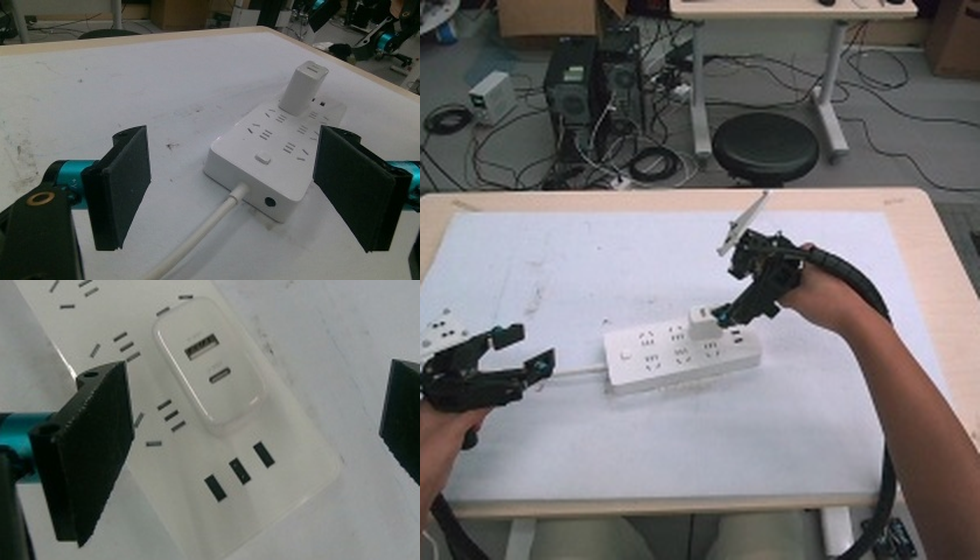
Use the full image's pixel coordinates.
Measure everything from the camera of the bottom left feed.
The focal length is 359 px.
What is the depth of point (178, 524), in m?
0.164
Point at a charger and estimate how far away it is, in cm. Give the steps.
Location: (210, 368)
Endpoints: (180, 307), (244, 414)
Span in pixels = √((244 − 180)² + (414 − 307)²) = 125 px
Real span ≈ 6.5 cm
Depth = focal length × real span / span in pixels = 359 × 6.5 / 125 = 18.7 cm
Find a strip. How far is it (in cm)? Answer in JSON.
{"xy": [119, 297], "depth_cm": 18.5}
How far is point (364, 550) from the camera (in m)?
0.194
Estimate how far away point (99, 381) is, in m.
0.094
